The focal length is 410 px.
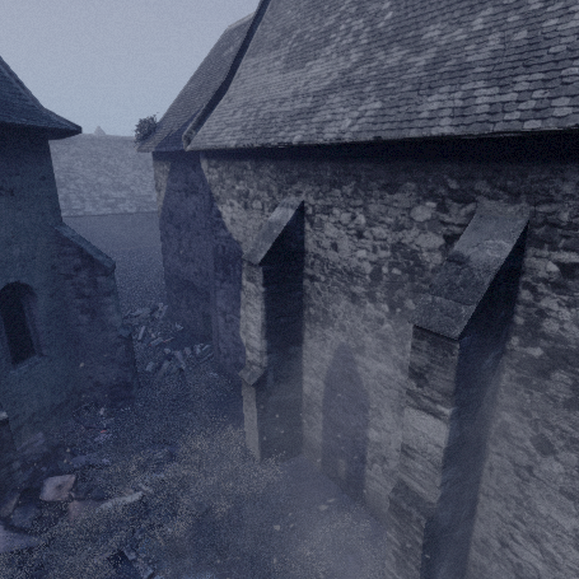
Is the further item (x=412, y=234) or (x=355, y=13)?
(x=355, y=13)

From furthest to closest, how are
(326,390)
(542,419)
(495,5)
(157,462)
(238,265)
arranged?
(238,265)
(157,462)
(326,390)
(495,5)
(542,419)

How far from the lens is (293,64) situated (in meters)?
9.00

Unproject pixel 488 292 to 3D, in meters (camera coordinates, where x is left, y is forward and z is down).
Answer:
(-2.18, 4.31, 0.03)

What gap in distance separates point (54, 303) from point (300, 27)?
8.64m

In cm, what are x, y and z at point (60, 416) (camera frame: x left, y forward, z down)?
(569, 1058, 320)

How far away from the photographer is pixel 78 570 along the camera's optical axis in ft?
22.3

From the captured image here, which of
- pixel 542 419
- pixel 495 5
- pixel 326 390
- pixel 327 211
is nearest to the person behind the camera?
pixel 542 419

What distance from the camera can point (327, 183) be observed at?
7.27 m

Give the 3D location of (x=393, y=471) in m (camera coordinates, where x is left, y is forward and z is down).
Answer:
(-1.87, 7.04, 3.24)

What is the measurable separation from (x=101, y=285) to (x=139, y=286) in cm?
1211

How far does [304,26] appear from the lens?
926 centimetres

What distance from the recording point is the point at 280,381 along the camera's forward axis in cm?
873

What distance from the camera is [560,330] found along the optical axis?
4375mm

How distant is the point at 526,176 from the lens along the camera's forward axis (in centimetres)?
444

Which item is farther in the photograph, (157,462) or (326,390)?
(157,462)

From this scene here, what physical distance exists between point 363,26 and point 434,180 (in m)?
3.95

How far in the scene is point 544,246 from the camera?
14.4 feet

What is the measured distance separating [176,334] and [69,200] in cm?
2206

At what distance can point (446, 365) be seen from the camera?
4.46m

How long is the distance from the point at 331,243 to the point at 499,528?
202 inches

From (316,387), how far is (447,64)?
20.5 feet

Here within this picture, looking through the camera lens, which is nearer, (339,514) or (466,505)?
(466,505)
